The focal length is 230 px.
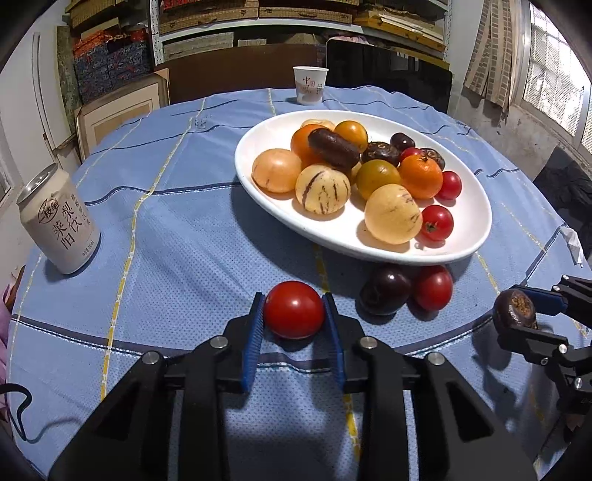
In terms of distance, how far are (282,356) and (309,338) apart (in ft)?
0.060

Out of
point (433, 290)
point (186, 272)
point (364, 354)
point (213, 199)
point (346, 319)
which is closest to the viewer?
point (364, 354)

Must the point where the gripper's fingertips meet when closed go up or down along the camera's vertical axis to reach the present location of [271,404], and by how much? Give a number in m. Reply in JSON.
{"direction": "down", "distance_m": 0.045}

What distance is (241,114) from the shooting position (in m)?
0.360

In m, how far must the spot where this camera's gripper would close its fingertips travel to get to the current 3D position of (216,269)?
0.056

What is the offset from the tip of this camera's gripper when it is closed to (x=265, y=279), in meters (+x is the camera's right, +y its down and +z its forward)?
(-0.017, -0.012, 0.015)

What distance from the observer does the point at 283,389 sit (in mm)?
99

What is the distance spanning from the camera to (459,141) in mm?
337

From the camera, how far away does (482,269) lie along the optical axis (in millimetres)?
151

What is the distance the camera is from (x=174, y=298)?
13.0cm

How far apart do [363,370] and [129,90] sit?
1.441 metres

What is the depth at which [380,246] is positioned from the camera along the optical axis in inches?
5.89

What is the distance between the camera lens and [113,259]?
0.151m

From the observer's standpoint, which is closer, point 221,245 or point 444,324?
point 444,324

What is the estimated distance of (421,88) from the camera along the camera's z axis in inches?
42.32

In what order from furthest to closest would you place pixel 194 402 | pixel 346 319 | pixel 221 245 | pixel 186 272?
pixel 221 245 > pixel 186 272 > pixel 346 319 > pixel 194 402

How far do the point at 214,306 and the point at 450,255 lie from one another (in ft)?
0.476

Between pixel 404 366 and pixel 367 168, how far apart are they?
143 millimetres

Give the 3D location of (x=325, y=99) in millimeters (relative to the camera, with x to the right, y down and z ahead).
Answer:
(74, -324, 434)

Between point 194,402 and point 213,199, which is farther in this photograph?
point 213,199

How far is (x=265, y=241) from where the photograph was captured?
0.167 meters

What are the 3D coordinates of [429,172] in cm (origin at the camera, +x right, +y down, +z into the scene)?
(12.1, -6.3, 16.8)

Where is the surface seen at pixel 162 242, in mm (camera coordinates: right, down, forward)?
(-100, -1, 155)

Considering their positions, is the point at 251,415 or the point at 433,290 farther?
the point at 433,290

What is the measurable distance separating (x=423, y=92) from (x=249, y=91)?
1343 millimetres

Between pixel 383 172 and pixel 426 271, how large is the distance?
82 mm

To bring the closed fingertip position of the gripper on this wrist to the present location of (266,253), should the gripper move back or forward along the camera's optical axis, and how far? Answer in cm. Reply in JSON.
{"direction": "forward", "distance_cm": 2.9}
